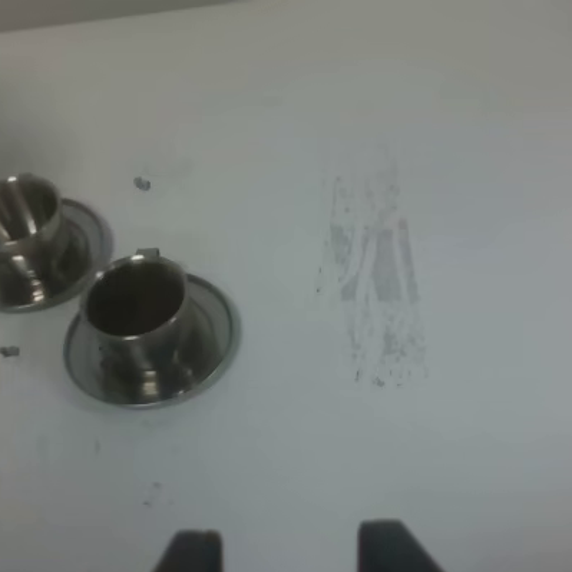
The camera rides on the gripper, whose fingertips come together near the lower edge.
Can you see if the teacups seen at (x=16, y=227) is left of the fingertips?
yes
Give the along-axis distance from the fingertip plane to the teacups seen at (x=16, y=227). Measure in meters.
I'd say 0.411 metres.
